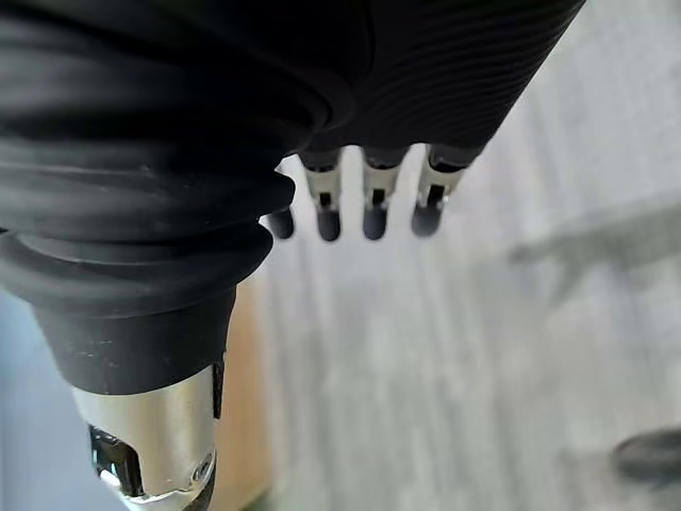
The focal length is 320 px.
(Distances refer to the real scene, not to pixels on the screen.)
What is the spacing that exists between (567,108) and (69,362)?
0.61 metres

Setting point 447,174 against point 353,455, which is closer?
point 447,174

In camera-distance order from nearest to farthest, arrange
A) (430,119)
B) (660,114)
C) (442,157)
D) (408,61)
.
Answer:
(408,61)
(430,119)
(442,157)
(660,114)

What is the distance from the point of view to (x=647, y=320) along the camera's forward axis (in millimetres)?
415

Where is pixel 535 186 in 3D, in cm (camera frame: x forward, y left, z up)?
(48.1, -30.2, 12.3)

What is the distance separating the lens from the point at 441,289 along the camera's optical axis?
556 mm

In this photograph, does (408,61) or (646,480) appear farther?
(646,480)

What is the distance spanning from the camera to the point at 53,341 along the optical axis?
6.5 cm

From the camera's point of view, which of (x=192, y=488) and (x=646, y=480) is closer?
(x=192, y=488)

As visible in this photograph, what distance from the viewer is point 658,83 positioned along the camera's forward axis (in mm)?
407

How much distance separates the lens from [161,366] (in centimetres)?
7.2

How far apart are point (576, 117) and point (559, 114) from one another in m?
0.02

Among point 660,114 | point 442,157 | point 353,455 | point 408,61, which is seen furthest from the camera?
point 353,455

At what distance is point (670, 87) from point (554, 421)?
0.47 meters

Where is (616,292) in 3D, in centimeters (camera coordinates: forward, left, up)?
(43.2, -38.0, -3.1)

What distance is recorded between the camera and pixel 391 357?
1.990ft

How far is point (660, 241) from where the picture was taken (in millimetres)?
407

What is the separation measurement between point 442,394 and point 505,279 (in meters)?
0.22

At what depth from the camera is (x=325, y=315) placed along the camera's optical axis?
684mm

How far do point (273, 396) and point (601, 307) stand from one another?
0.65 meters

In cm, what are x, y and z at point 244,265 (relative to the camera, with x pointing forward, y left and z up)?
(7.1, 2.0, 0.1)

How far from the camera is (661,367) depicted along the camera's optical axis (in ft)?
1.34

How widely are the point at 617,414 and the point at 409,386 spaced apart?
29.2 cm
